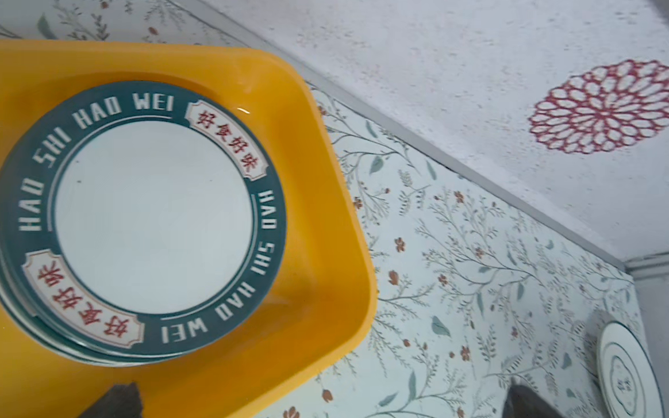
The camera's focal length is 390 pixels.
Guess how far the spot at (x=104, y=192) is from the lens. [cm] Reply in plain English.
Looks like 25.2 centimetres.
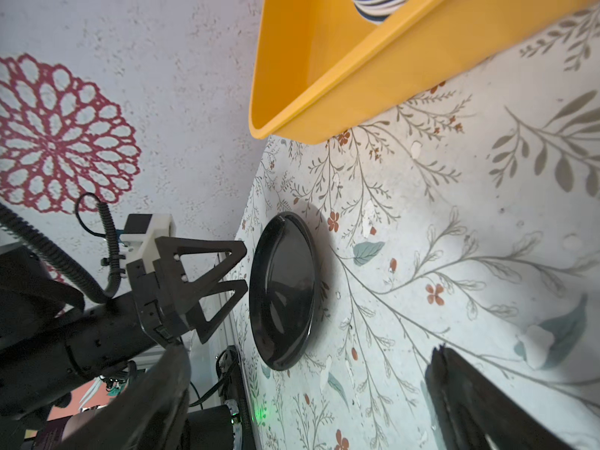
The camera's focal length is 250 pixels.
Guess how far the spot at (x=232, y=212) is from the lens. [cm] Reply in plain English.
Looks like 53.1 centimetres.
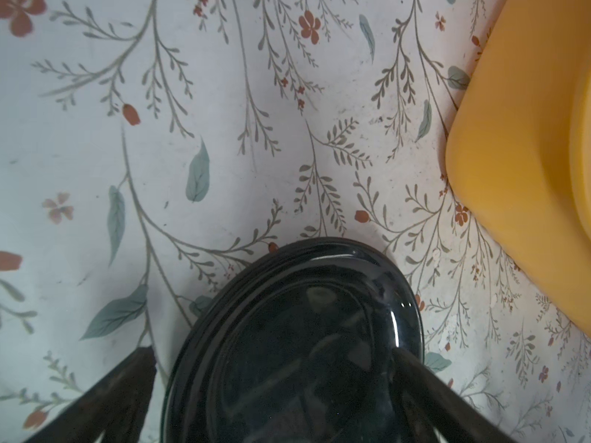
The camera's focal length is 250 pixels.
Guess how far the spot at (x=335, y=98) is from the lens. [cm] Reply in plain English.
Looks like 14.2 centimetres.
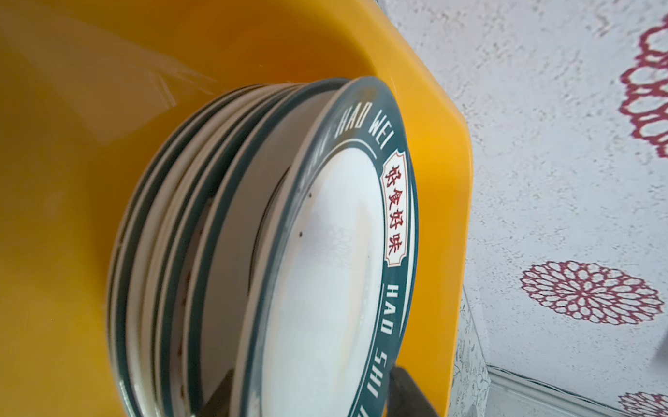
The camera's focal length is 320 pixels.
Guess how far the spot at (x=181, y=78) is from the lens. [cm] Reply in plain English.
Looks like 13.7 centimetres.
